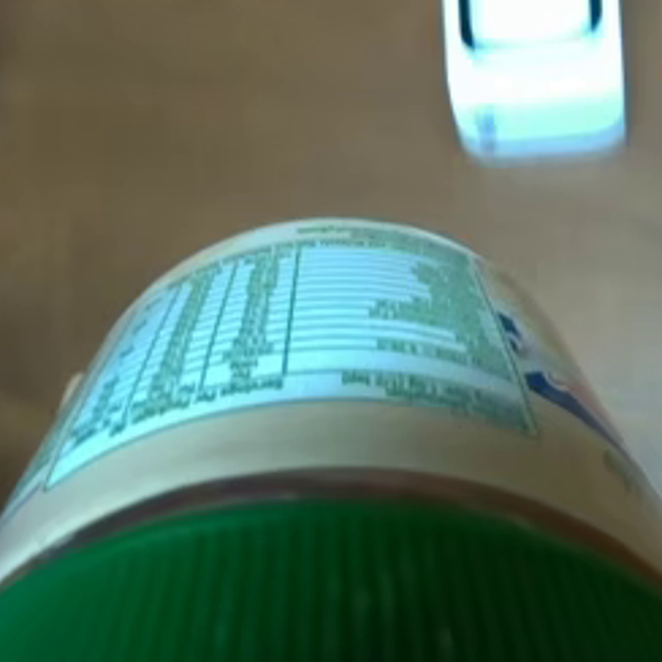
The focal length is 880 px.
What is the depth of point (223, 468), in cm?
6.5
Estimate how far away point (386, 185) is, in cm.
51.8
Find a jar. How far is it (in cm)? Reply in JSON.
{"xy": [307, 389], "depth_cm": 7.4}
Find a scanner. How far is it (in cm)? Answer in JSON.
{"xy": [530, 9], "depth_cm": 44.3}
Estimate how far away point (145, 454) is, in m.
0.070
